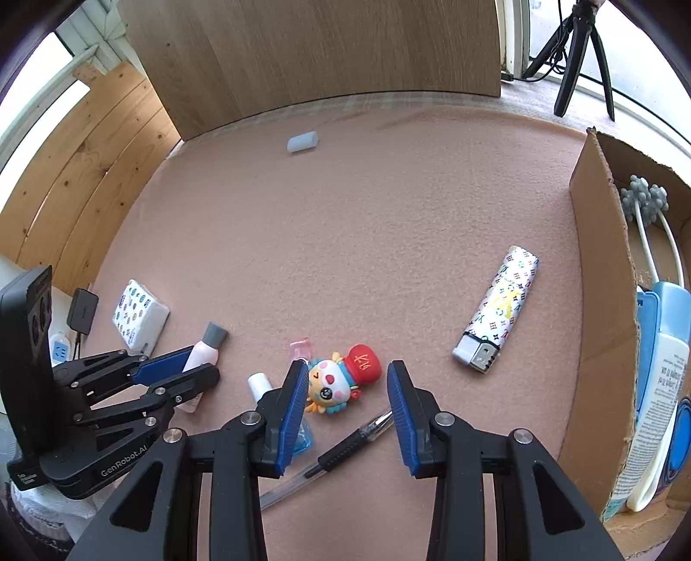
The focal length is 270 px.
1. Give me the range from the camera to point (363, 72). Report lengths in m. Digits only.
0.245
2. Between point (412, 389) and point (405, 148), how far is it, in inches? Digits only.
8.1
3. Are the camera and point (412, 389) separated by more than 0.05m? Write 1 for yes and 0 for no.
1
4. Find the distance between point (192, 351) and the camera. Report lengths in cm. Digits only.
16.9
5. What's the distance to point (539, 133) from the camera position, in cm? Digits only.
17.7
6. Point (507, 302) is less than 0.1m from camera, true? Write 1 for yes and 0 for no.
0
